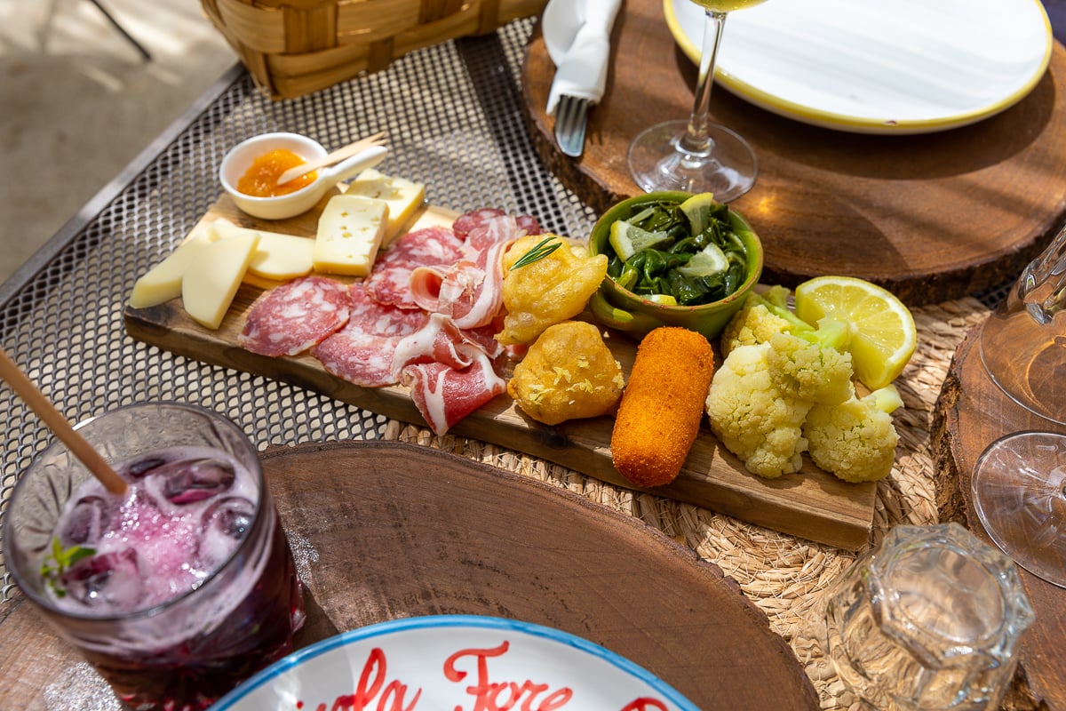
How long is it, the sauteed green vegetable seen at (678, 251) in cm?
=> 7.8 cm
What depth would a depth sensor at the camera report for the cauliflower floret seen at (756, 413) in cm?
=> 64.9 cm
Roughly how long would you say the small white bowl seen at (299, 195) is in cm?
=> 10.0 cm
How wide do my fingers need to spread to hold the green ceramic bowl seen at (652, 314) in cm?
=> 8.3 cm
